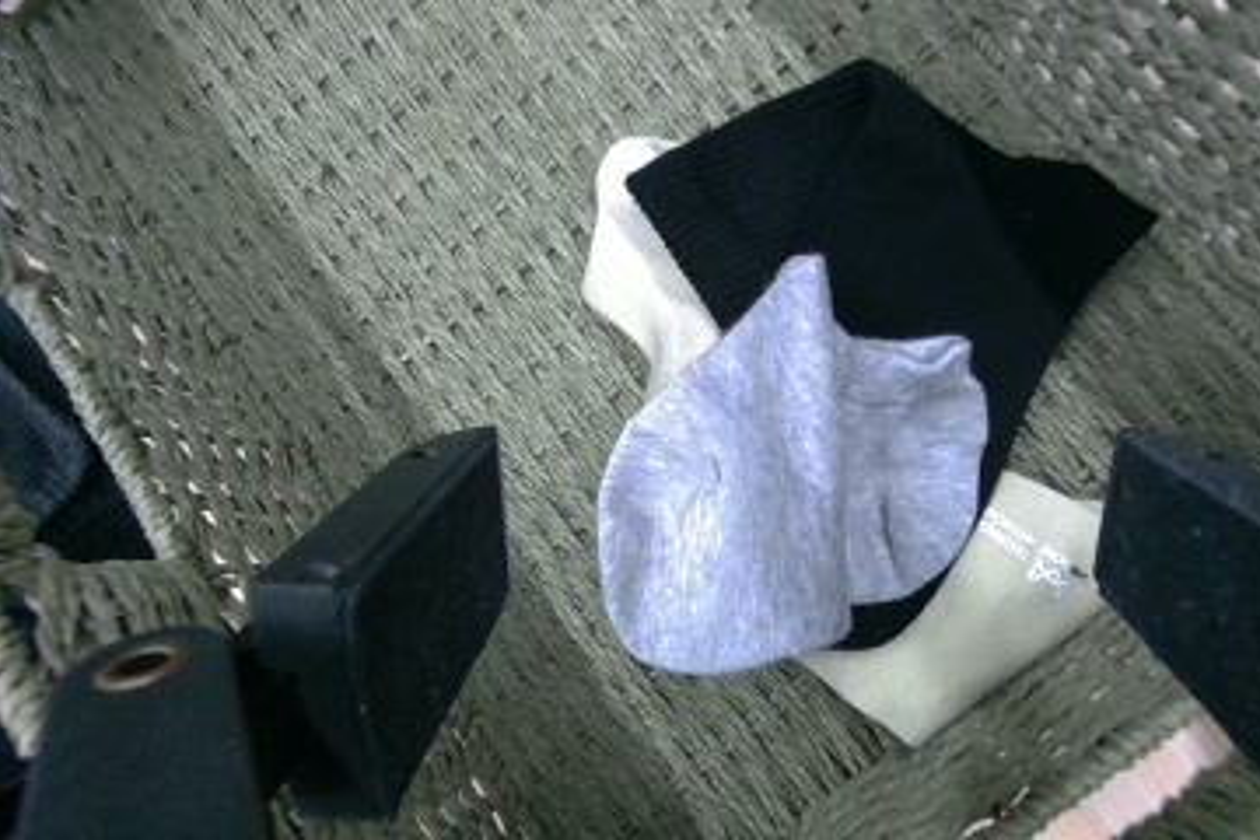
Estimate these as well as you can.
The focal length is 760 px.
width of the thin grey fabric sock located at <785, 491> in scene (centimetres):
11
the thin grey fabric sock located at <785, 491> distance to camera (centimetres):
16
